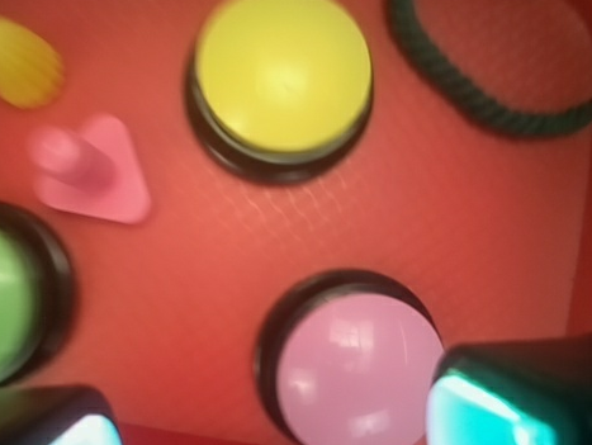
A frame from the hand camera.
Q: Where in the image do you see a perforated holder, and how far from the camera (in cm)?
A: can't see any perforated holder
Q: Locate the yellow button and estimate the distance from the camera (cm).
A: [282, 67], 16.9 cm
